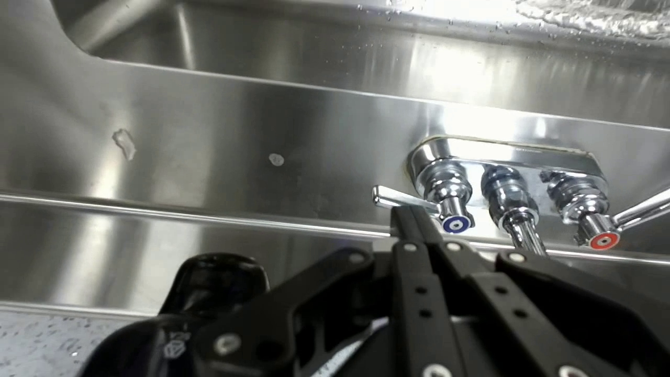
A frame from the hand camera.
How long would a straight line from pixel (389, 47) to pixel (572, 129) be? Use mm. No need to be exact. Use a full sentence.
Taking depth into account, pixel (389, 47) and pixel (572, 129) are 158 millimetres apart.

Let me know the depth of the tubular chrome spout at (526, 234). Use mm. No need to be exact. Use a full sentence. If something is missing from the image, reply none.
The distance between the lens and the tubular chrome spout at (526, 234) is 269 millimetres.

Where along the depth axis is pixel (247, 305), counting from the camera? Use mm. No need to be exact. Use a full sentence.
The distance from the camera to pixel (247, 305) is 98 millimetres.

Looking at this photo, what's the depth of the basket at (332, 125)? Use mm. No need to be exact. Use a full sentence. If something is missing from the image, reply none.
none

